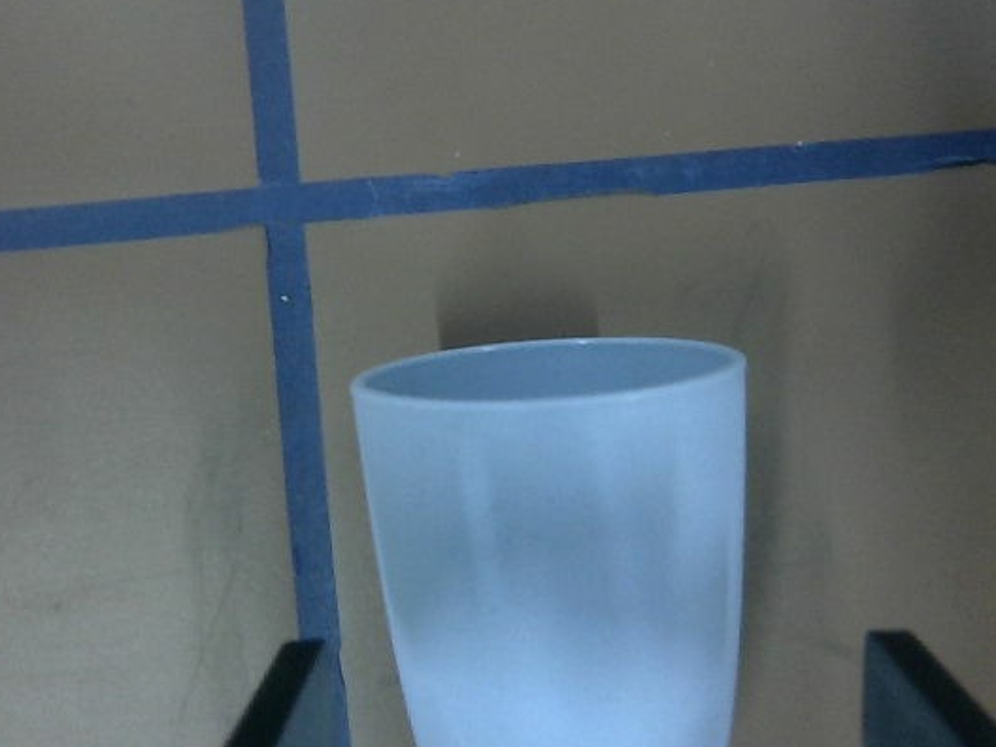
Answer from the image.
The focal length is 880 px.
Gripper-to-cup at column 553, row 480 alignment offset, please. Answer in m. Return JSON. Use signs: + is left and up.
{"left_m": 0.007, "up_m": 0.037}
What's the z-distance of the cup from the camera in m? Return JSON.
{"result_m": 0.143}
